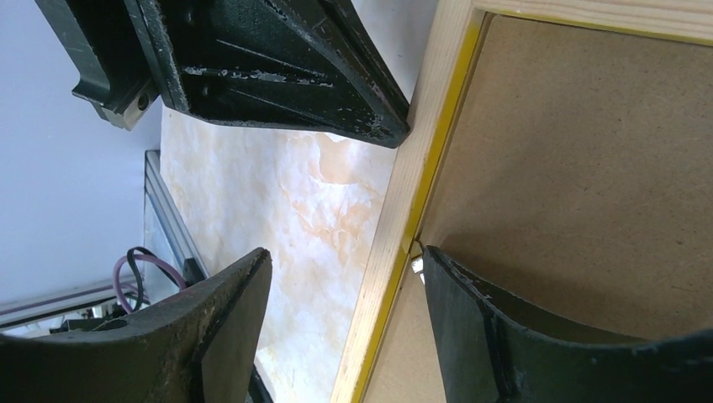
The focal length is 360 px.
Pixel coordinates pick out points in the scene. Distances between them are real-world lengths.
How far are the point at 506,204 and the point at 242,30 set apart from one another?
0.102m

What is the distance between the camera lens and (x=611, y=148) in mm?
98

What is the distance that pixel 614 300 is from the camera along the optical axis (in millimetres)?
102

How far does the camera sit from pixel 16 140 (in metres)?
0.439

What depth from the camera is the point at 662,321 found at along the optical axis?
0.311 ft

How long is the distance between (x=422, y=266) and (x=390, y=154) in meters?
0.055

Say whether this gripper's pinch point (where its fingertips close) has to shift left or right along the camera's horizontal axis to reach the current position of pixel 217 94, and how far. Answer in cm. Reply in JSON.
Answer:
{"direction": "left", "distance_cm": 4.7}

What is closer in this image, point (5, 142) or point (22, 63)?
point (22, 63)

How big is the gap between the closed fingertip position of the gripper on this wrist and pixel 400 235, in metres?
0.023

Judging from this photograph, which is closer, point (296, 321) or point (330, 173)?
point (330, 173)

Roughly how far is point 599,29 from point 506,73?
0.088 ft

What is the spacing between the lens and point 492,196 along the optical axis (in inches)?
4.96

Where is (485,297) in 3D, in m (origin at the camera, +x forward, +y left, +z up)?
(0.092, -0.033, -0.024)

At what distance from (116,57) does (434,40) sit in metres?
0.099

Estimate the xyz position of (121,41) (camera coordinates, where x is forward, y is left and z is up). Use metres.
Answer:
(0.103, 0.068, 0.047)

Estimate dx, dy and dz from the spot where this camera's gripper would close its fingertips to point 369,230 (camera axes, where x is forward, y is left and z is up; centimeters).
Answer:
(4.4, -1.1, 0.6)

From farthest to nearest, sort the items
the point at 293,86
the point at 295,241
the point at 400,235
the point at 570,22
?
the point at 295,241
the point at 400,235
the point at 293,86
the point at 570,22

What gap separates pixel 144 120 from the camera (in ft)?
1.681

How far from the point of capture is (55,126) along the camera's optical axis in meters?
0.454

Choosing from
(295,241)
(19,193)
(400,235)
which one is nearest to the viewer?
(400,235)

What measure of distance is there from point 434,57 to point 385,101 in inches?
0.89

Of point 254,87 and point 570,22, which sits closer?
point 570,22

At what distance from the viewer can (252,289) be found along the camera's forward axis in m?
0.119

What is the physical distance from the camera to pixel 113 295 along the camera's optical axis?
0.657 meters

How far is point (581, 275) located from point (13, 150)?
0.602 m

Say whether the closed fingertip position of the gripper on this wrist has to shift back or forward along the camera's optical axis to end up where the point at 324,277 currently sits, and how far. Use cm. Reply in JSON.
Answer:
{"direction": "forward", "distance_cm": 8.3}

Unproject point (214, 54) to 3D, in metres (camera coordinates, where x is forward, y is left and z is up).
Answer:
(0.115, 0.045, 0.048)
